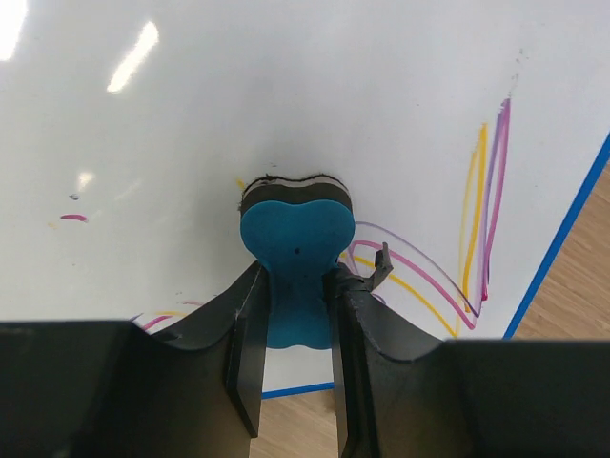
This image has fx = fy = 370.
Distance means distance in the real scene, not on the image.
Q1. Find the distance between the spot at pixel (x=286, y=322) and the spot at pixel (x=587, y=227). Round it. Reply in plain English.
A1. Straight-line distance, the spot at pixel (x=286, y=322) to the spot at pixel (x=587, y=227): 26 centimeters.

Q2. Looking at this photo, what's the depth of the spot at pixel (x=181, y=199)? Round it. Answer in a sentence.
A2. The spot at pixel (x=181, y=199) is at a depth of 13 centimeters.

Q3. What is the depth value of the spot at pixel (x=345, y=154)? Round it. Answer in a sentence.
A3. The spot at pixel (x=345, y=154) appears at a camera distance of 13 centimeters.

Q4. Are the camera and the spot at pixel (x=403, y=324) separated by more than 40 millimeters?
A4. yes

